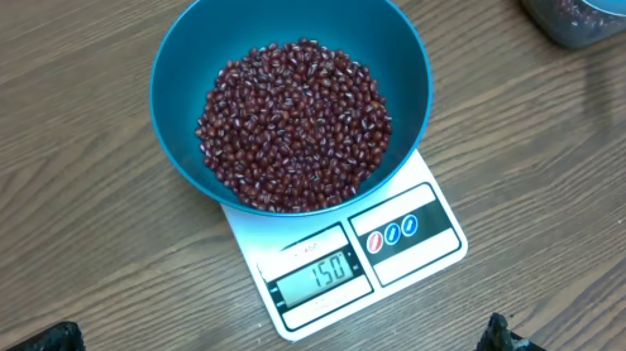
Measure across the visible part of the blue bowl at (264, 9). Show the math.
Physical span ≈ 16.5 cm
Opposite edges: (149, 94), (431, 94)
Span in the image = 431 - 149 = 282 px
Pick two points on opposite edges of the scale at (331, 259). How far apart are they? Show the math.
Physical span ≈ 15.3 cm
Opposite edges: (252, 277), (439, 189)
Span in the image = sqrt((439 - 252)^2 + (277 - 189)^2) = 207 px
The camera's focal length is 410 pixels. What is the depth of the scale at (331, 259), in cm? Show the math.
Distance = focal length * physical span / span in the image = 410 * 15.3 / 207 = 30.3 cm
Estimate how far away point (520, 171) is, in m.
0.329
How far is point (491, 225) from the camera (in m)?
0.317
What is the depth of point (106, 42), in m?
0.377
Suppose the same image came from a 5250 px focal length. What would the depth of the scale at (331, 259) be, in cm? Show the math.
Distance = focal length * physical span / span in the image = 5250 * 15.3 / 207 = 388.0 cm
